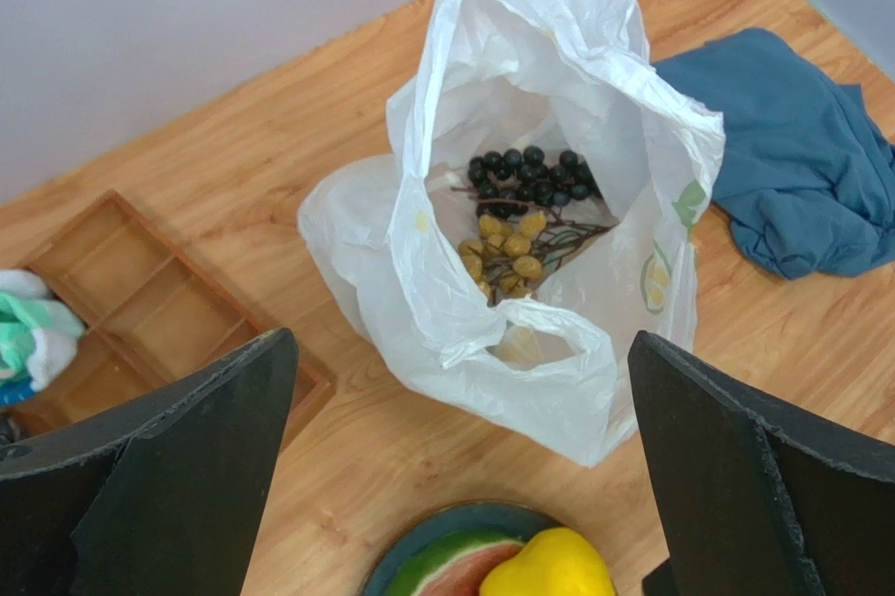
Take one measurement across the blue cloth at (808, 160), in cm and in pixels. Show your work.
True size ≈ 28.4 cm
Endpoints: (751, 29), (858, 274)
Size in the image = sqrt((858 - 751)^2 + (274 - 29)^2) = 267 px
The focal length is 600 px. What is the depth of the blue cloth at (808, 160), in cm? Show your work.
Depth = focal length * true size / size in the image = 600 * 28.4 / 267 = 63.8 cm
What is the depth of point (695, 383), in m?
0.108
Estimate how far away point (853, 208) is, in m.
0.581
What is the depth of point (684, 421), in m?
0.112
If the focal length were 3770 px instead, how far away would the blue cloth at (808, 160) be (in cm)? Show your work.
Depth = focal length * true size / size in the image = 3770 * 28.4 / 267 = 401.0 cm
